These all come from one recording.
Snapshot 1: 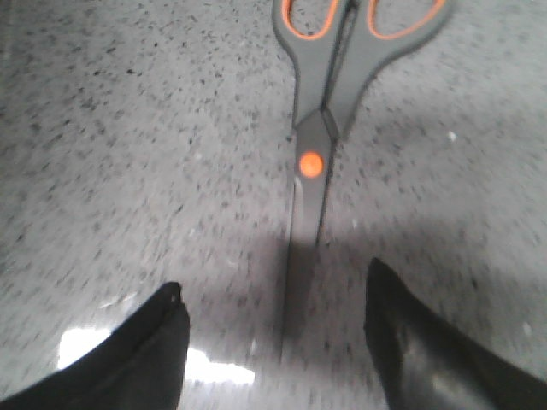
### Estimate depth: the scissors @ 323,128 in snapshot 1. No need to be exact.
Depth: 180 millimetres.

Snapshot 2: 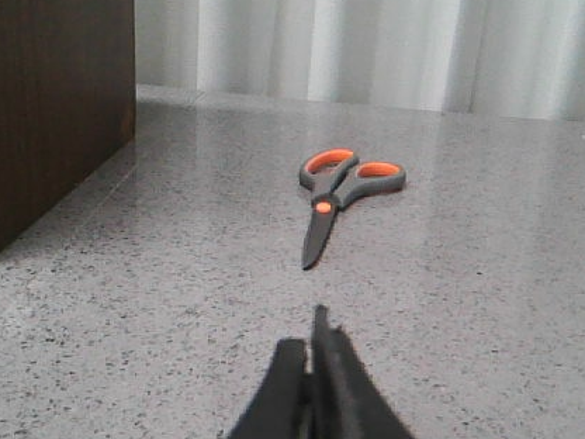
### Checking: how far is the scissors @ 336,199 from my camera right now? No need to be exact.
469 millimetres.

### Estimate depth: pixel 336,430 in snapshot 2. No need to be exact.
84 millimetres, roughly.

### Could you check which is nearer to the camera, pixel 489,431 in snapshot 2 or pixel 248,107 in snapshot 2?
The nearer one is pixel 489,431 in snapshot 2.

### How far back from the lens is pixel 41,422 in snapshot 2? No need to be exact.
Maybe 256 millimetres.

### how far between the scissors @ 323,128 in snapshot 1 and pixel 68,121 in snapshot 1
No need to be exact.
Roughly 113 millimetres.

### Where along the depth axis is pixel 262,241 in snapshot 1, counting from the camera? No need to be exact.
Depth: 181 millimetres.

